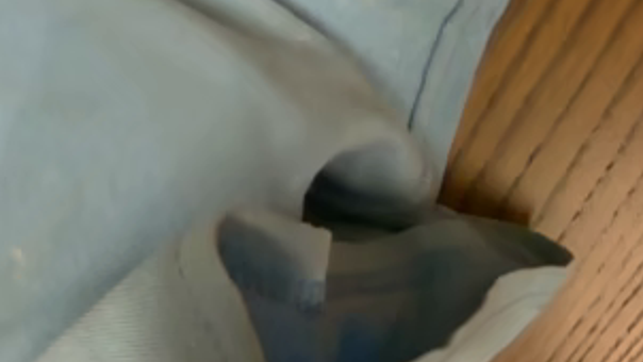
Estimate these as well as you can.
**Question:** How much extra distance from the camera does the spot at pixel <5, 271> have compared with the spot at pixel <333, 326>? [inches] Just the number.
**Answer:** 1.3

**Question:** Where along the depth axis is the spot at pixel <226, 58>, counting from the camera? [inches] Just the number.
**Answer:** 7.7

**Question:** What depth does the camera see the spot at pixel <386, 113> at? [inches] Just the number.
**Answer:** 7.9

**Question:** I want to know how far the spot at pixel <314, 96> is from the camera. [inches] Just the number.
**Answer:** 7.7

**Question:** How far off is the spot at pixel <507, 167> from whoever took this picture? [inches] Just the number.
**Answer:** 8.3

**Question:** How far is the spot at pixel <343, 18> from where the picture was taken? [inches] Just the number.
**Answer:** 7.9

**Question:** If you stretched a string from the spot at pixel <333, 326> straight to the spot at pixel <386, 113>, how long would it be? [inches] Just the number.
**Answer:** 2.5

**Question:** What distance separates the spot at pixel <226, 58> from the spot at pixel <5, 271>? [inches] Just the number.
**Answer:** 4.0

